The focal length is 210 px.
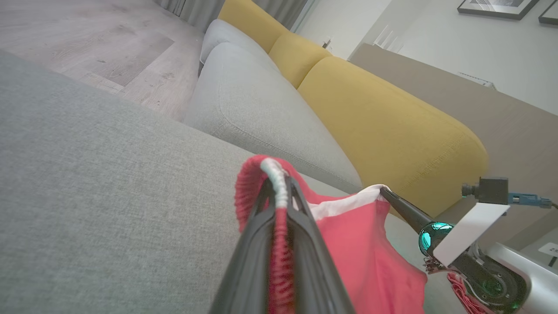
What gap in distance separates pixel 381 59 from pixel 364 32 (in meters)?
0.420

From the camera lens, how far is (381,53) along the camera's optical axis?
4.677 feet

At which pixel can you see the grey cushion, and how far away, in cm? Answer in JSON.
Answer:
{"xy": [87, 196], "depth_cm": 13.4}

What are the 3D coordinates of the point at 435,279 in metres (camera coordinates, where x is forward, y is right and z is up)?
(0.364, 0.277, -0.201)

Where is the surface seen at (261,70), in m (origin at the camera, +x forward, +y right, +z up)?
(0.979, -0.080, 0.442)

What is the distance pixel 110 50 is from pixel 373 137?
4.438 ft

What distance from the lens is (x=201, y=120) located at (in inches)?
19.46

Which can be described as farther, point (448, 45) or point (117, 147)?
point (448, 45)

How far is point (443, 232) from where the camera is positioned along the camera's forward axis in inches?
9.68

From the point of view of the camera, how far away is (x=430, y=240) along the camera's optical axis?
0.828 ft

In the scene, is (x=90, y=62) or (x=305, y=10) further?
(x=305, y=10)

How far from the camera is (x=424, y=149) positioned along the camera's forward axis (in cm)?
65.8

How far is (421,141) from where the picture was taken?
67.1cm

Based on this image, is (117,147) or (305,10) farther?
(305,10)

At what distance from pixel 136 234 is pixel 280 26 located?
2829 mm

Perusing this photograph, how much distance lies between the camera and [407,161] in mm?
686

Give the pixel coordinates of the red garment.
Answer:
[361,249]

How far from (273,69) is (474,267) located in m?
1.357

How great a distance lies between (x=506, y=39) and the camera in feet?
3.376
